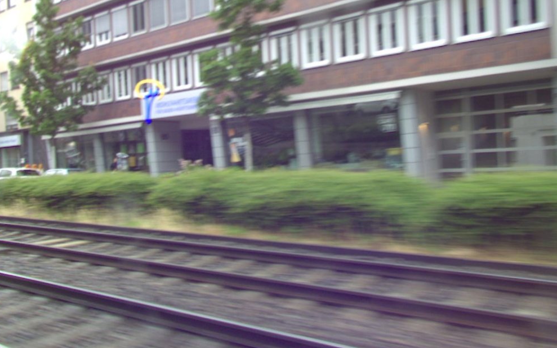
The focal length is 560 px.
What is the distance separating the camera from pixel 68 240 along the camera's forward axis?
10923mm

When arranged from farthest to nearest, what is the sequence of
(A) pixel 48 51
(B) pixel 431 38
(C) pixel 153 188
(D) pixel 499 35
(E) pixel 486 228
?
1. (A) pixel 48 51
2. (B) pixel 431 38
3. (D) pixel 499 35
4. (C) pixel 153 188
5. (E) pixel 486 228

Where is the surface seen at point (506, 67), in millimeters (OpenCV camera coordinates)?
(6949, -3194, 18049)

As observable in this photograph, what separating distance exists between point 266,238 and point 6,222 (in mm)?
7981

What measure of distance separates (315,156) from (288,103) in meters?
2.66

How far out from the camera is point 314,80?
22.8m

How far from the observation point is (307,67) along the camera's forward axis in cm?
2294

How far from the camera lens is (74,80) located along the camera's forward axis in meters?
28.1

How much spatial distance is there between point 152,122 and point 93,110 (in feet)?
12.5

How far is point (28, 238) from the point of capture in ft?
37.6

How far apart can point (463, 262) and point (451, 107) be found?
56.6 ft

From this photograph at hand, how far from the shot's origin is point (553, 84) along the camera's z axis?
1986cm

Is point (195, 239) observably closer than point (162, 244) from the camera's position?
No

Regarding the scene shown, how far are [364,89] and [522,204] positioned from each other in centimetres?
1354

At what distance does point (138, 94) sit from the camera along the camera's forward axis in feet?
90.6

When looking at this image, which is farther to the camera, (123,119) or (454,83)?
(123,119)

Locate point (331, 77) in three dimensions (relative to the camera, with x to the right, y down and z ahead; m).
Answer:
(2.02, -3.69, 22.31)

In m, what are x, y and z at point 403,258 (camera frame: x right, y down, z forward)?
(1.67, 1.11, 7.89)

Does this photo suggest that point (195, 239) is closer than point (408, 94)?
Yes

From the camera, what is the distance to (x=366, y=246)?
8653 mm

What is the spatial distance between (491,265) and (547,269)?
1.95ft

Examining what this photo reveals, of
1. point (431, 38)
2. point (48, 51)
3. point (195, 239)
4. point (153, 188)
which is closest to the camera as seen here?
point (195, 239)

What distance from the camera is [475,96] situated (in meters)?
21.3
